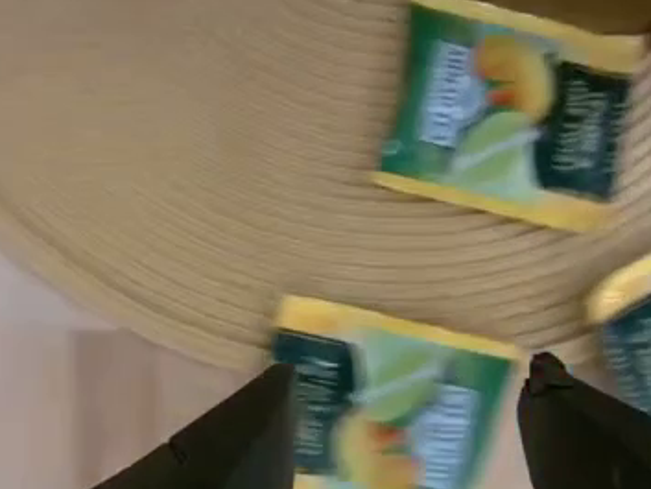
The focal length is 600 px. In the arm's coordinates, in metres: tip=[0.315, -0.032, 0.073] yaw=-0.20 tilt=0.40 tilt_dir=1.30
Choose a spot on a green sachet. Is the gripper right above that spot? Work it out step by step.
Green sachet: at (386, 432)
Going straight down, the gripper lands at: (389, 361)
Gap right in the image ≈ -0.001 m
Gap up in the image ≈ -0.022 m
Image right, in the arm's axes = (cos(yaw), sin(yaw)) = (cos(-0.20), sin(-0.20)) = (0.980, -0.199)
Image up, in the arm's axes = (-sin(yaw), cos(yaw)) = (0.199, 0.980)
Move = gap right × image right + gap up × image up = -0.001 × (0.980, -0.199) + (-0.022) × (0.199, 0.980) = (-0.005, -0.021) m
Goal = tip + move = (0.315, -0.032) + (-0.005, -0.021) = (0.310, -0.053) m
Distance to move = √((-0.005)² + (-0.021)²) = 0.022 m
Lined up (within 0.02 m)? 0.022 ≥ 0.02, so no
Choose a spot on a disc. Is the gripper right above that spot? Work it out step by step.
Disc: at (109, 168)
Going straight down, the gripper lands at: (389, 361)
Gap right in the image ≈ -0.086 m
Gap up in the image ≈ 0.059 m
Image right, in the arm's axes = (cos(yaw), sin(yaw)) = (cos(-0.20), sin(-0.20)) = (0.980, -0.199)
Image up, in the arm's axes = (-sin(yaw), cos(yaw)) = (0.199, 0.980)
Move = gap right × image right + gap up × image up = -0.086 × (0.980, -0.199) + 0.059 × (0.199, 0.980) = (-0.073, 0.075) m
Goal = tip + move = (0.315, -0.032) + (-0.073, 0.075) = (0.242, 0.043) m
Distance to move = √((-0.073)² + 0.075²) = 0.105 m
Lined up (within 0.02 m)? 0.105 ≥ 0.02, so no
